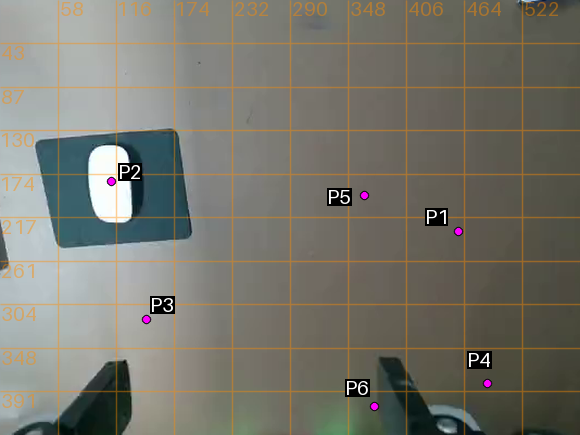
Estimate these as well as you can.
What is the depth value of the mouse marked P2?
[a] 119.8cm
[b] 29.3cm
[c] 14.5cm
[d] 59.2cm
d
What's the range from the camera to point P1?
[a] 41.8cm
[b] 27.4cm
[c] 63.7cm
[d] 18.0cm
c
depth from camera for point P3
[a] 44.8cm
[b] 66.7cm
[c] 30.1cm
b
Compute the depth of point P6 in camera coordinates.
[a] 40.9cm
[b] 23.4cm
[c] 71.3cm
c
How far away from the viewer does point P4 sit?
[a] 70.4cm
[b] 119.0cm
a
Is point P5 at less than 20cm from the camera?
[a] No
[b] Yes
a
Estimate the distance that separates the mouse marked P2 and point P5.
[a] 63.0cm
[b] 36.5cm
b
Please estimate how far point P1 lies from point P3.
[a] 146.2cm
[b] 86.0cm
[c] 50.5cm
c
